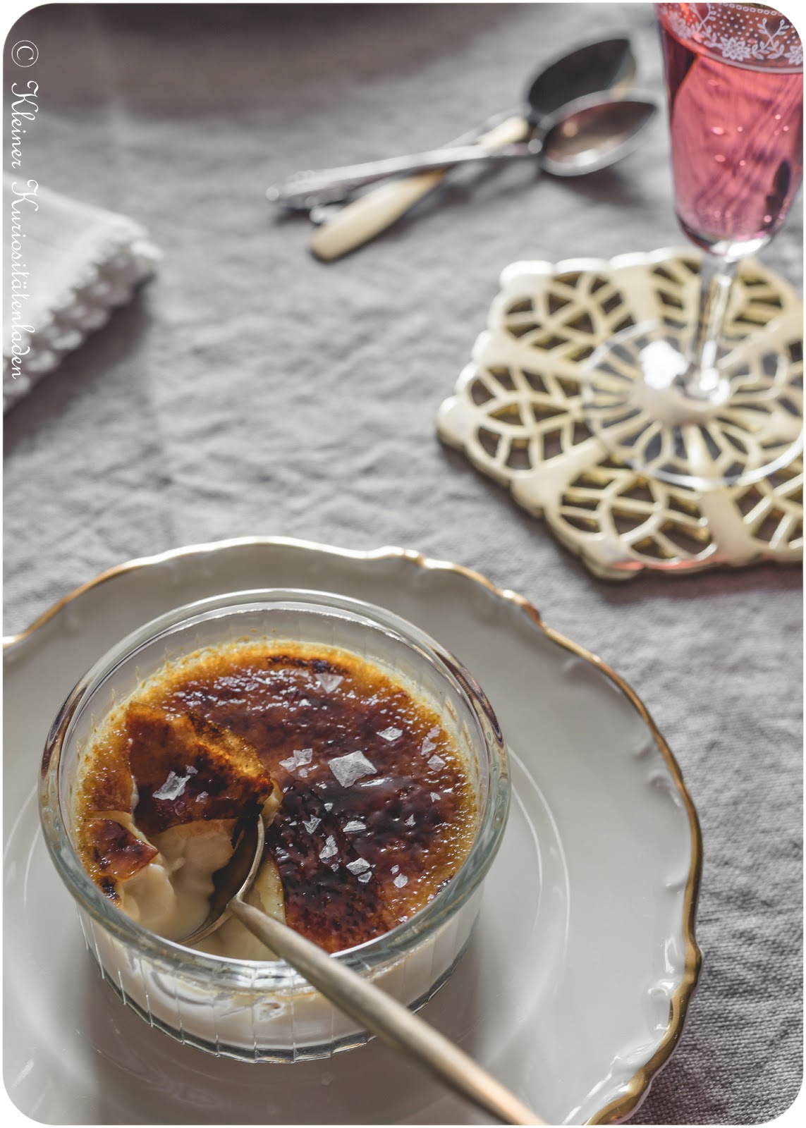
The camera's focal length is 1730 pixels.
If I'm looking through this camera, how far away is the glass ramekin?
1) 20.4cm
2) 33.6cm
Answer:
2
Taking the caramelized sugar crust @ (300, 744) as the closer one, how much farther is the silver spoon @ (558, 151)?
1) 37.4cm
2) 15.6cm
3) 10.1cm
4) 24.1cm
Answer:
2
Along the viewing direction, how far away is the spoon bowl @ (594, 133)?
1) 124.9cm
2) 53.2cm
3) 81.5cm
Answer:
2
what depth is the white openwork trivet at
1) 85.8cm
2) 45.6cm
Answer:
2
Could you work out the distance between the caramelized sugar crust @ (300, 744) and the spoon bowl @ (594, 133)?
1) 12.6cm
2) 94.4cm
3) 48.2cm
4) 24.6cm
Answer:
4
